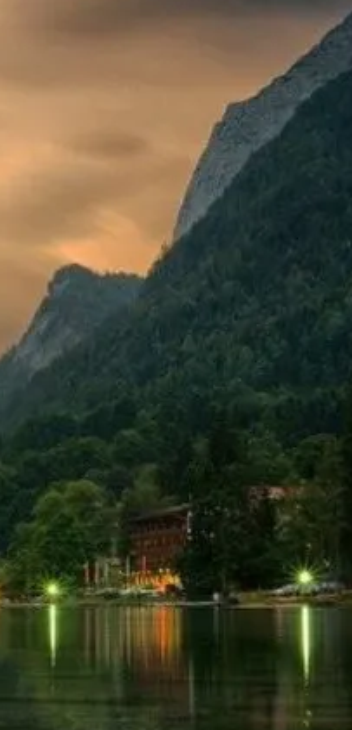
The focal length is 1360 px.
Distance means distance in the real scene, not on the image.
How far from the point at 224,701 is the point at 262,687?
4606mm

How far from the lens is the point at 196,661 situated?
48432mm

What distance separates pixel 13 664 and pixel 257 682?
1354cm

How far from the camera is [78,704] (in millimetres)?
31215

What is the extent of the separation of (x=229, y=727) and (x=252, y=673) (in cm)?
1595

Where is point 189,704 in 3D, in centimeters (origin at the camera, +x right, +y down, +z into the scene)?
(32, 784, 3085)

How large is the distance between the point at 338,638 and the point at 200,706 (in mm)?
35755

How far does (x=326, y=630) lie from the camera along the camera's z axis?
76.5 meters

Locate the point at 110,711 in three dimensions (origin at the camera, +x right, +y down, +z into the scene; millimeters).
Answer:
(-1458, 7663, 29554)

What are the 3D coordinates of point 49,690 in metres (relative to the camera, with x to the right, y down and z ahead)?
(-3.38, 8.70, 35.75)

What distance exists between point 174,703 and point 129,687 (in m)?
5.69

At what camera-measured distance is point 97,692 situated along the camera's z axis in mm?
35067

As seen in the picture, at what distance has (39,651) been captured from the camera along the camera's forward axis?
60248 millimetres

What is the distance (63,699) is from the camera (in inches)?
1289

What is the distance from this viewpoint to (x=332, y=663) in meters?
45.7

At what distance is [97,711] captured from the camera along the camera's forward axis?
2946 centimetres

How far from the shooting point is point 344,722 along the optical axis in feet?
87.6
